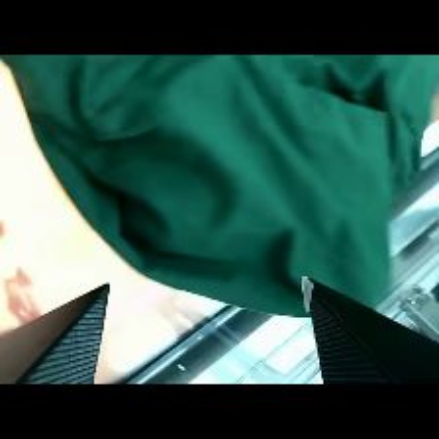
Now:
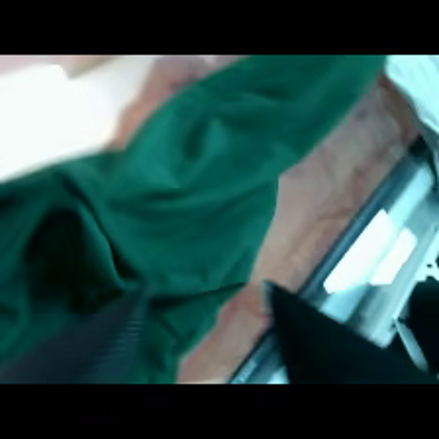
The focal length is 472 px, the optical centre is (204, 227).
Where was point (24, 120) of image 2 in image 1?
out of view
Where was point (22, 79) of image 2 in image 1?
out of view
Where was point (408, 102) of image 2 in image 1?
out of view
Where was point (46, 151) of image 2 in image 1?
out of view
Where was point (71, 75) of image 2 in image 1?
out of view
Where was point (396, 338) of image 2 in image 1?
out of view
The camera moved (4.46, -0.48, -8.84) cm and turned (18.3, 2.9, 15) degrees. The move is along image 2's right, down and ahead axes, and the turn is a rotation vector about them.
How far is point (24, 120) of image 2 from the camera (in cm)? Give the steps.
Match in image 1: out of view, so can't triangulate
Depth ≈ 36.5 cm
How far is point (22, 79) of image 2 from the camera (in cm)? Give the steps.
Match in image 1: out of view, so can't triangulate
Depth ≈ 36.6 cm
